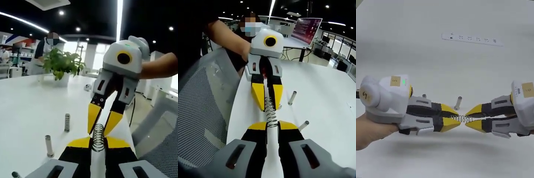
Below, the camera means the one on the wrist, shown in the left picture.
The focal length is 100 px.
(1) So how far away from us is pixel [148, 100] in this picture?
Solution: 408.3 cm.
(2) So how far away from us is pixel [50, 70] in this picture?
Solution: 79.3 cm.
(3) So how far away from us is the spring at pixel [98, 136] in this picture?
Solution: 11.7 cm.
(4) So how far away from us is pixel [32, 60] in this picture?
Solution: 134.7 cm.
